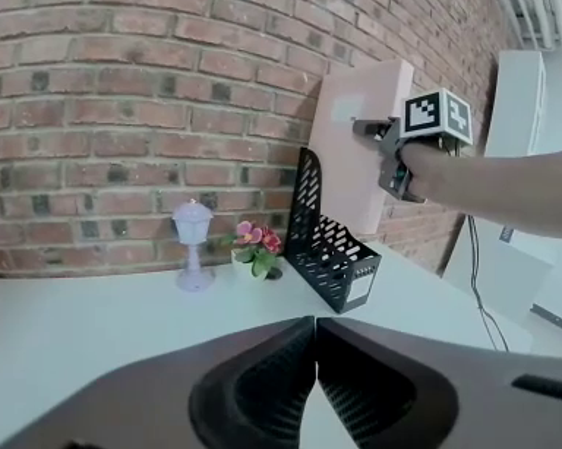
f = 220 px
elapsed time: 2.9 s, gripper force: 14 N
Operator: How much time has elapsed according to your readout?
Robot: 2.9 s
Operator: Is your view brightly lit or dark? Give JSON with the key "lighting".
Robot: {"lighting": "bright"}
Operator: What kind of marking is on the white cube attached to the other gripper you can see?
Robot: Black-and-white square fiducial markers
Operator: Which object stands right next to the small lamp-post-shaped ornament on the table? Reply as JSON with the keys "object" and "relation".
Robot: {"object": "potted flowers", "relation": "next to"}
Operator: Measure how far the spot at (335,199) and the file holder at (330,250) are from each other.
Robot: Approximately 10.8 cm.
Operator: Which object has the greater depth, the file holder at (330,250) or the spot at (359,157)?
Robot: The file holder.
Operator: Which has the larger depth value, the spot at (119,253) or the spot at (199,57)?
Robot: The spot at (119,253).
